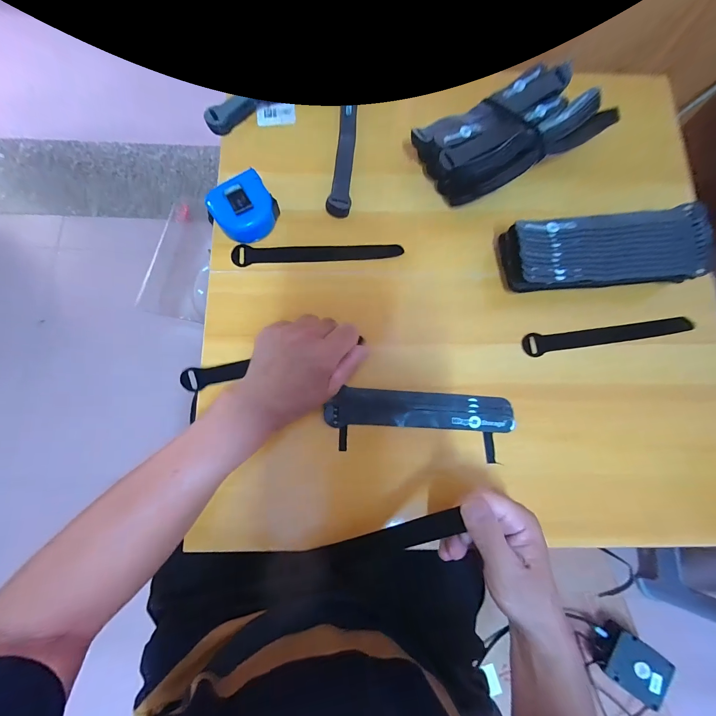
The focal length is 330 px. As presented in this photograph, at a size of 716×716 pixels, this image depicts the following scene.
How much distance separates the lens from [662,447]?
0.45 m

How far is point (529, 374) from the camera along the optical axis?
24.10 inches

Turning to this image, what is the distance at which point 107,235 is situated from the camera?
1021 mm

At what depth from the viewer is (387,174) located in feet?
1.38

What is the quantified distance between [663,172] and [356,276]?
43.0 centimetres

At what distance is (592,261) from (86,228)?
1259 millimetres

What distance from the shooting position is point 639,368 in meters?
0.48

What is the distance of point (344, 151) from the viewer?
410 millimetres

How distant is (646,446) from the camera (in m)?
0.47

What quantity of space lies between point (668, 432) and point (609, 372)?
10.9 centimetres

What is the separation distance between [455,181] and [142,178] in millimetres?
984

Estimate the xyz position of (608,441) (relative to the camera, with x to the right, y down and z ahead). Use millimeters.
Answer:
(390, 129, 519)

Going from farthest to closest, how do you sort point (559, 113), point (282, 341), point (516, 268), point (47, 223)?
point (47, 223) → point (559, 113) → point (516, 268) → point (282, 341)

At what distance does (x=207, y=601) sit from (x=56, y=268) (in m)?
1.11

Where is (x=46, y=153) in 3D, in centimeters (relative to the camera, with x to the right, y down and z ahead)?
(-89.4, -58.5, 95.8)

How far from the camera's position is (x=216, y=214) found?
0.37m

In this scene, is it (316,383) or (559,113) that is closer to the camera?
(316,383)

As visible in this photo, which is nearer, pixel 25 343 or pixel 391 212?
pixel 391 212

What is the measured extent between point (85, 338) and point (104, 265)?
0.958 ft

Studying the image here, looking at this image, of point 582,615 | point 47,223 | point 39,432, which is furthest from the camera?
point 39,432

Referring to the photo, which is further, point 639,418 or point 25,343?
point 25,343

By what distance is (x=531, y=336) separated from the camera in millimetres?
380

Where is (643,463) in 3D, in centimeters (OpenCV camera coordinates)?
(40.3, 14.9, 47.2)
